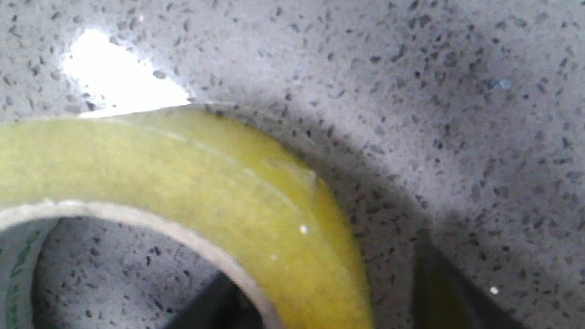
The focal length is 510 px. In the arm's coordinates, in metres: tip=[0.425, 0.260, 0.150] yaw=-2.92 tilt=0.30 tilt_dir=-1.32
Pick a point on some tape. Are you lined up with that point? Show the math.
Tape: at (193, 175)
Going straight down, the gripper lands at: (337, 293)
Offset right in the picture ≈ -0.024 m
Offset up in the picture ≈ 0.030 m
Picture right, in the arm's axes = (cos(yaw), sin(yaw)) = (cos(-2.92), sin(-2.92)) = (-0.976, -0.220)
Picture up, in the arm's axes = (-sin(yaw), cos(yaw)) = (0.220, -0.976)
Move = offset right * picture right + offset up * picture up = -0.024 * (-0.976, -0.220) + 0.030 * (0.220, -0.976) = (0.030, -0.024) m
New position = tip + move = (0.425, 0.260) + (0.030, -0.024) = (0.455, 0.236) m
Length of the move = sqrt(0.030^2 + (-0.024)^2) = 0.038 m
Lined up (within 0.02 m)? 0.038 >= 0.02, so no
